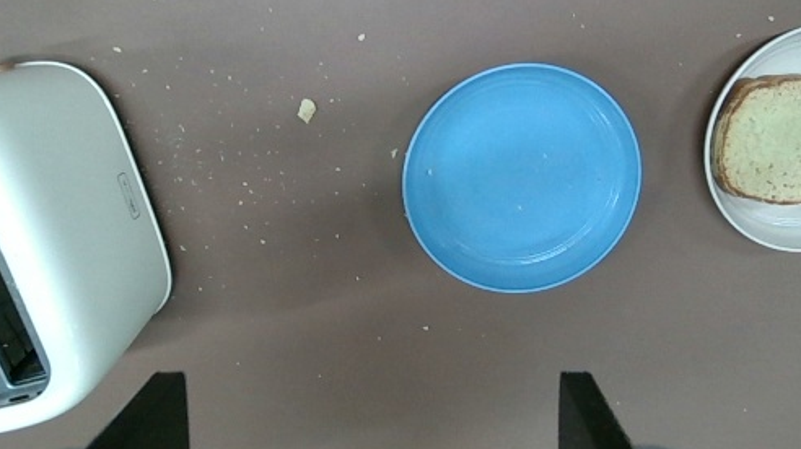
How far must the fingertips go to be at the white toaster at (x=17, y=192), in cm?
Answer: The gap is 30.9 centimeters.
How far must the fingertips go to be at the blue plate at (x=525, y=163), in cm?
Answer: The gap is 38.9 centimeters.
